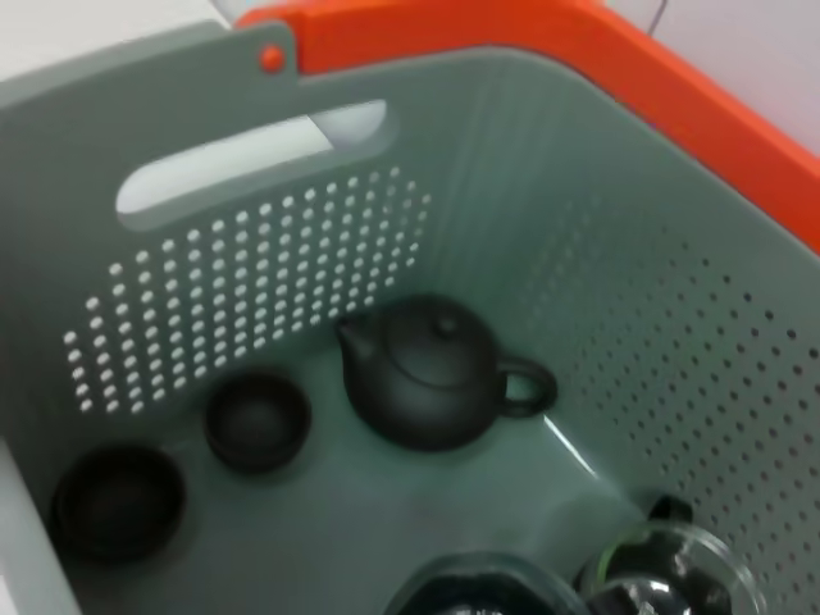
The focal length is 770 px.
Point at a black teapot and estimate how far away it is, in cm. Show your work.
Location: (428, 372)
Edges: (422, 295), (468, 441)
Size in pixels = √((468 - 422)² + (441 - 295)²) = 153 px
True size ≈ 7.8 cm
Depth = focal length × true size / size in pixels = 770 × 7.8 / 153 = 39.3 cm
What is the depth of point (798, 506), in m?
0.322
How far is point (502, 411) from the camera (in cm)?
39.9
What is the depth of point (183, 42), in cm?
23.5
